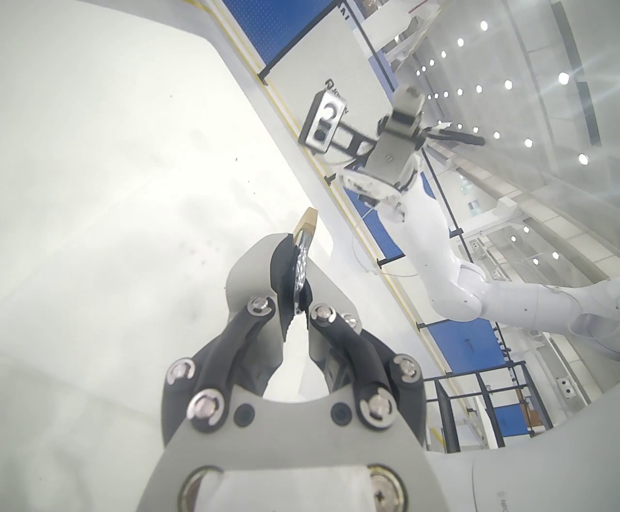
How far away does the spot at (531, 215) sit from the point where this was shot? approx. 519 centimeters
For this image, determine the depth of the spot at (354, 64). approx. 215 centimeters
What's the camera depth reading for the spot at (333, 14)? approx. 197 centimeters
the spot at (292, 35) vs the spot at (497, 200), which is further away the spot at (497, 200)
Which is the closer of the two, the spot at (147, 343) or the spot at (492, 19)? the spot at (147, 343)
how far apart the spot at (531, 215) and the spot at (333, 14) approx. 622 centimeters
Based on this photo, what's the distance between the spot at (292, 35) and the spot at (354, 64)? approx. 66 centimeters
